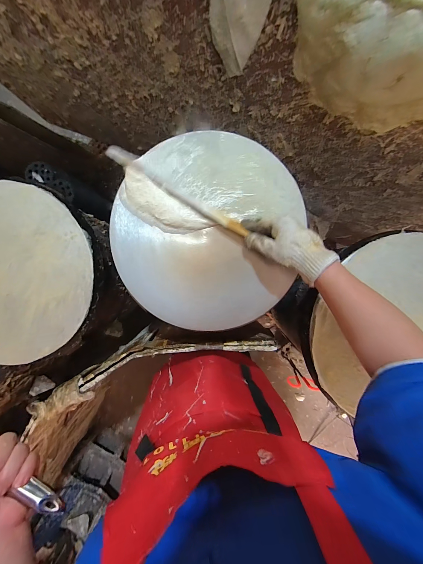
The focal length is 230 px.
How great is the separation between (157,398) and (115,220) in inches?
17.70

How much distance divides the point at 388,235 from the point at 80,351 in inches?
46.91

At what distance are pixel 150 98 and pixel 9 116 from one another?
1.540 ft

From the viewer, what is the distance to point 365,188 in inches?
27.25

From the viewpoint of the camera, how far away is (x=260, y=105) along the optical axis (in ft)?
1.801

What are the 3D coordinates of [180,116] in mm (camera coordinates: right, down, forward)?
(-97, -515, 724)

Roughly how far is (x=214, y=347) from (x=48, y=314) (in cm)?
37.7

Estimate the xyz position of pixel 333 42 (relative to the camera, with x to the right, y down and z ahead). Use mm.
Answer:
(179, -353, 343)

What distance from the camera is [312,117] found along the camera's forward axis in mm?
524

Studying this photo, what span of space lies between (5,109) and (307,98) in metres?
0.887

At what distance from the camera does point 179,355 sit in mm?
769

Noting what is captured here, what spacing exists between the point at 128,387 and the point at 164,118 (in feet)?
4.712

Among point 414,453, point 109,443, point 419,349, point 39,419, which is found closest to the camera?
point 414,453

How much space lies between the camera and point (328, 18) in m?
0.326

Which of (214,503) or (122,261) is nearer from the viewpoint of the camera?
(214,503)

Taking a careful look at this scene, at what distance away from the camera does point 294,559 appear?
16.9 cm

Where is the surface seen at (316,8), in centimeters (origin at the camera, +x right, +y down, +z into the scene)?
(14.6, -37.9, 32.3)

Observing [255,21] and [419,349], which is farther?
[255,21]

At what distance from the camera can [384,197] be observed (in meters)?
0.696

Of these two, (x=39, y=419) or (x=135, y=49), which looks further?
(x=39, y=419)

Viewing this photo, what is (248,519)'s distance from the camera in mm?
207

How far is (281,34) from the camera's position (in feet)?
1.268

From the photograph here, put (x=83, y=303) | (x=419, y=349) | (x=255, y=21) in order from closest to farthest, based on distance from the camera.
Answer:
(x=419, y=349) < (x=255, y=21) < (x=83, y=303)
